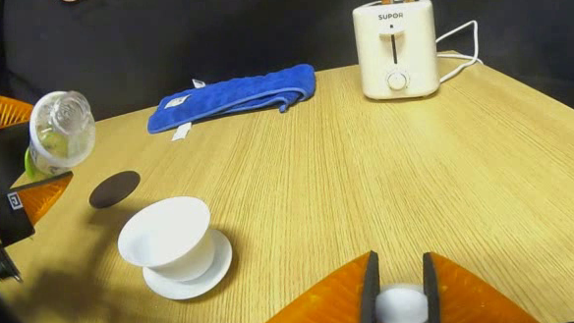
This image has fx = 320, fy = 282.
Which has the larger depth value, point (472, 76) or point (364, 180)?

point (472, 76)

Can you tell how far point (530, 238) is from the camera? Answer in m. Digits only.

0.174

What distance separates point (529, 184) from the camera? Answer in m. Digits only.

0.221

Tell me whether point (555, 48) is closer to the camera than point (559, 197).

No

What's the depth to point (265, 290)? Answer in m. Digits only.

0.218

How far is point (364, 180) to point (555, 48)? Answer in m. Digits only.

0.617

